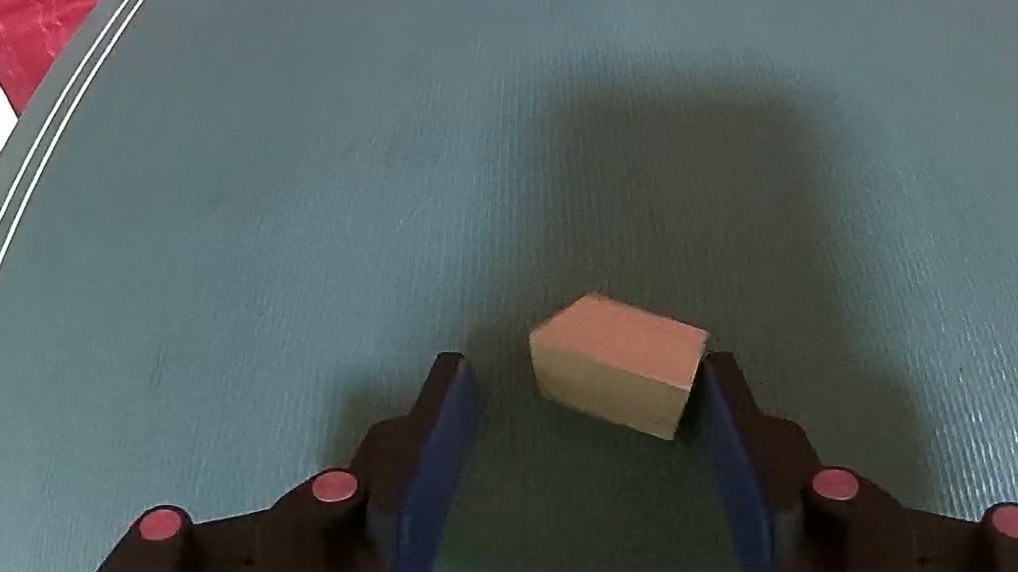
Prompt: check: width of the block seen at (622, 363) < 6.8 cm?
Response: Yes

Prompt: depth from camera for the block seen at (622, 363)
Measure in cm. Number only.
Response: 10.5

